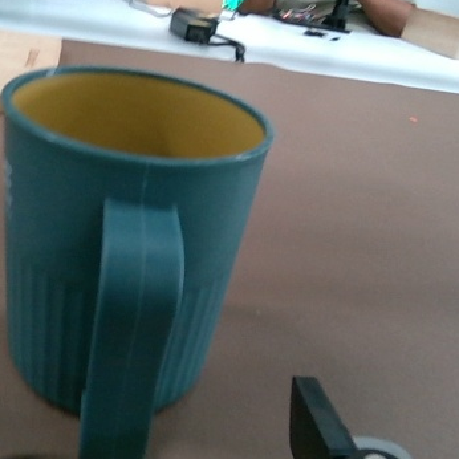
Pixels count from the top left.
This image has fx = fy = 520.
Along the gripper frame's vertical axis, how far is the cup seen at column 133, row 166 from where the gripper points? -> Up 76 mm.
